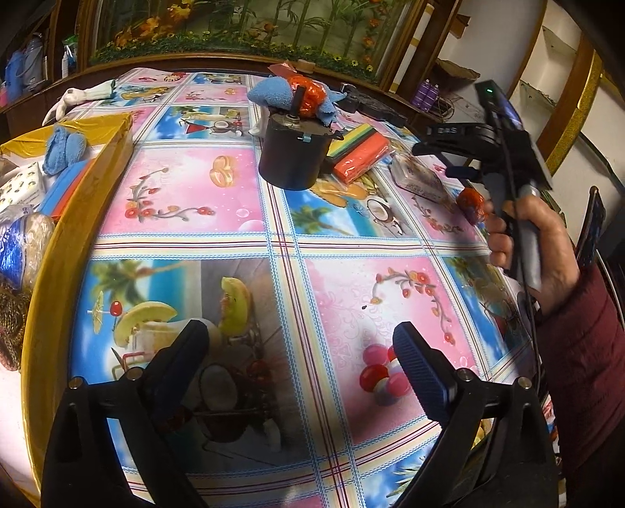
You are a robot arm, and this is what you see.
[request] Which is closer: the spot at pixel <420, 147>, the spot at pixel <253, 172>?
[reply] The spot at pixel <253, 172>
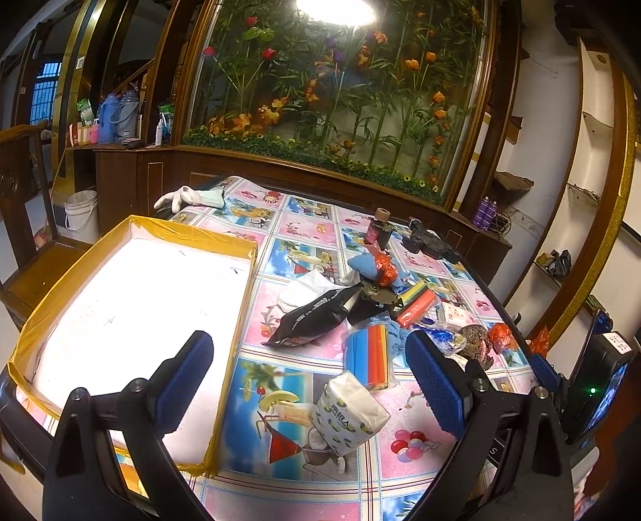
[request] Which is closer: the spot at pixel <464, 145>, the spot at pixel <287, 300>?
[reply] The spot at pixel <287, 300>
